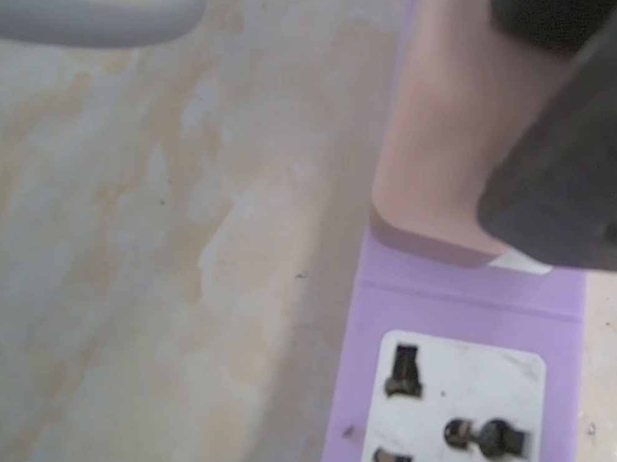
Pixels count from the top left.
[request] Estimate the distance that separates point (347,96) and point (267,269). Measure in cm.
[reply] Approximately 5 centimeters.
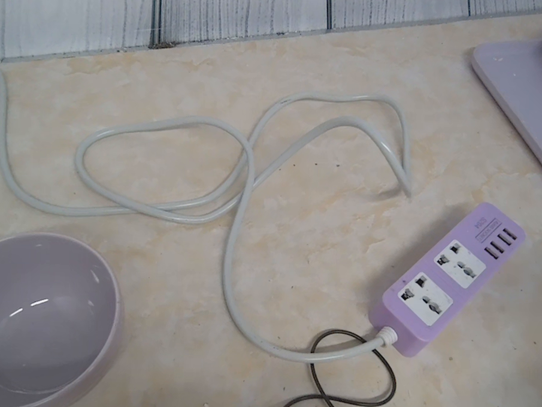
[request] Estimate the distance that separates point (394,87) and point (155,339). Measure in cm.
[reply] Approximately 40 centimeters.
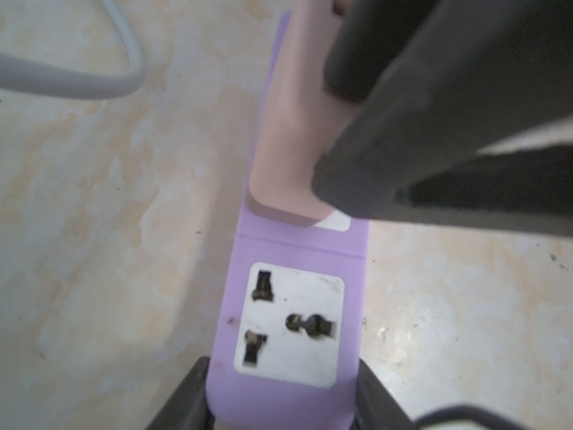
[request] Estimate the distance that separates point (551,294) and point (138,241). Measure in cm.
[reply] Approximately 20 centimeters.
